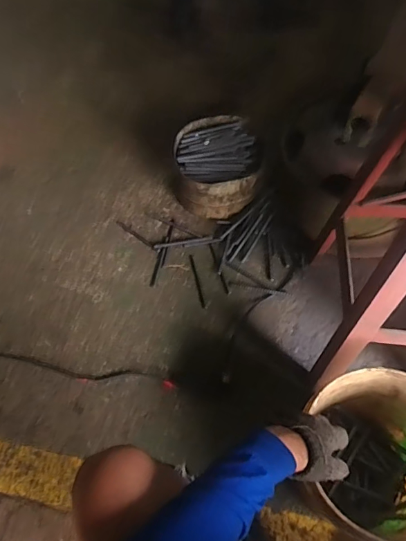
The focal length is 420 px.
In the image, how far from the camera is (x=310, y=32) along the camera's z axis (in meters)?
1.794

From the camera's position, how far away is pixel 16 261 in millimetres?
1317

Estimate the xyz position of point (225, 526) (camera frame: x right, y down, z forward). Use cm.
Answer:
(2.4, 28.2, 45.4)

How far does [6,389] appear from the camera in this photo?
109.4 centimetres

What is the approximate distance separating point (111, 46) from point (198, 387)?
1.400m

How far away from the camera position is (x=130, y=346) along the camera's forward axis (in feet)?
3.775

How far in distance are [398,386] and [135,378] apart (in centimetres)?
64.1

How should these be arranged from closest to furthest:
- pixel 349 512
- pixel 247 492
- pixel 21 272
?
pixel 247 492
pixel 349 512
pixel 21 272

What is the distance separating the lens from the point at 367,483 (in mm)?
914

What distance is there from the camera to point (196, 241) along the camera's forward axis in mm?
1334

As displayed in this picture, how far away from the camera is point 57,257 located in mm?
1324

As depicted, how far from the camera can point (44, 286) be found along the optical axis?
1.276 metres

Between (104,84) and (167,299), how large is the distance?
3.369ft

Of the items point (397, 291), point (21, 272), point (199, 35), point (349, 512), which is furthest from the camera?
point (199, 35)

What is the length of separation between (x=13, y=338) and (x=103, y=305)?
26.3cm

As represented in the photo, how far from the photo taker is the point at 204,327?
3.842 feet

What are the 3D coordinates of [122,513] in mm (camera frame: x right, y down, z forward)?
(-92, 279, 471)

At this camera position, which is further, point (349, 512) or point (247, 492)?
point (349, 512)

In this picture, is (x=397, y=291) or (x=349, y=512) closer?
(x=397, y=291)

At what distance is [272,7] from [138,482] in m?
1.920

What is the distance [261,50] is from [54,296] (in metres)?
1.358

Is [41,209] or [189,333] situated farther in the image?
[41,209]

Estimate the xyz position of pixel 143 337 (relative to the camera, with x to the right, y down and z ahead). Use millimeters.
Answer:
(-167, 187, 1162)
